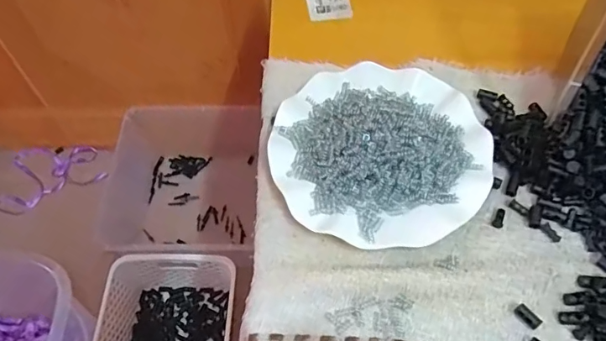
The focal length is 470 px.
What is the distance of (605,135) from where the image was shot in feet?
1.227

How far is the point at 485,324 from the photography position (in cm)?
34.2

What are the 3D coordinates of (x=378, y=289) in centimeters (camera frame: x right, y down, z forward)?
(5.7, 8.9, 35.1)

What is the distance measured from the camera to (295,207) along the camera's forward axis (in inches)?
14.67

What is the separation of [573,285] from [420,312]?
0.118m

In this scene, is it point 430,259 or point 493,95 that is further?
point 493,95

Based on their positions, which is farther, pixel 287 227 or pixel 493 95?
pixel 493 95

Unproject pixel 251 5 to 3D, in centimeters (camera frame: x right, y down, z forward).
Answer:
(-8.2, -26.2, 74.8)

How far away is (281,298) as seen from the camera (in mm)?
350

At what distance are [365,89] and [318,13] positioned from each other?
13.8 centimetres

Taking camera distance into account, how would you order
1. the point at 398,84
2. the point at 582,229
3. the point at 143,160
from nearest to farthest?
1. the point at 582,229
2. the point at 398,84
3. the point at 143,160

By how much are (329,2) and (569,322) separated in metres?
0.395

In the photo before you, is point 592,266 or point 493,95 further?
point 493,95

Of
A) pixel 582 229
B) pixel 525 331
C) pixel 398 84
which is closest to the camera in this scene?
pixel 525 331

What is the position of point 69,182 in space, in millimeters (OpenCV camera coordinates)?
(-489, 25, 985)

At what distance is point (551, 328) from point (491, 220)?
0.296 ft

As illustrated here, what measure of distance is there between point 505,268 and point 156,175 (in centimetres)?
77.9

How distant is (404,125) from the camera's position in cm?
37.9

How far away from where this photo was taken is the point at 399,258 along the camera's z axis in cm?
37.1

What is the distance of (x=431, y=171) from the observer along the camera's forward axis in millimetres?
380

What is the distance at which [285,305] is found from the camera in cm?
34.8

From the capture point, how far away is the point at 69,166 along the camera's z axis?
0.994 metres

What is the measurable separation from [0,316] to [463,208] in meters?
0.815
